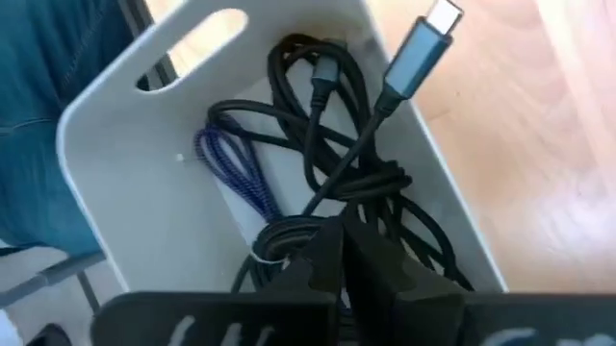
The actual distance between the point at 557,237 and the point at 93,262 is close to 91 cm.
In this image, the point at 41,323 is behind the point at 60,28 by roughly 110 cm.
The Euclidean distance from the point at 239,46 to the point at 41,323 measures 216 cm.
